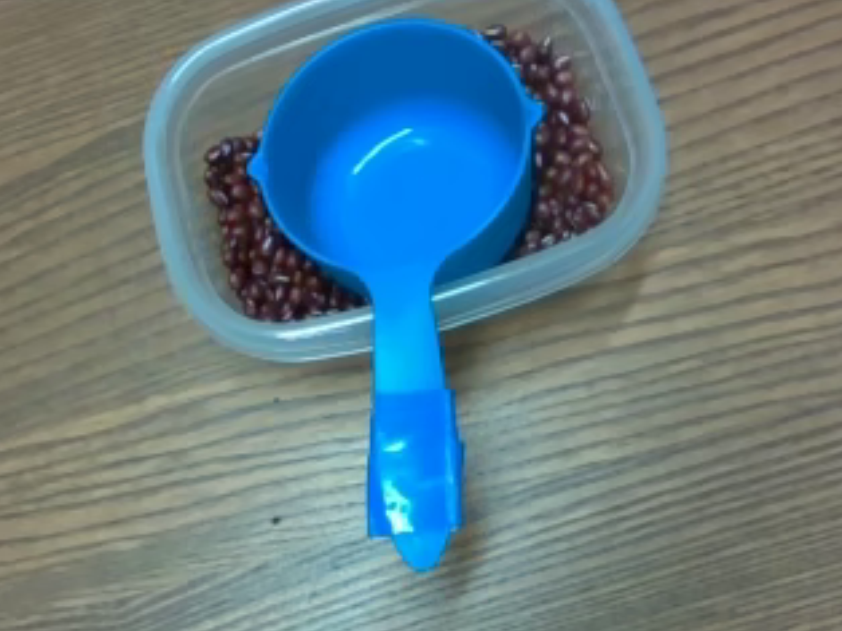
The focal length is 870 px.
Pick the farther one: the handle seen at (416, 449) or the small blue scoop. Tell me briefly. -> Farther: the small blue scoop
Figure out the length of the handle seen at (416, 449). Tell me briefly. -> Somewhere around 82 millimeters.
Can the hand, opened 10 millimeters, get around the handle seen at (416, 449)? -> No.
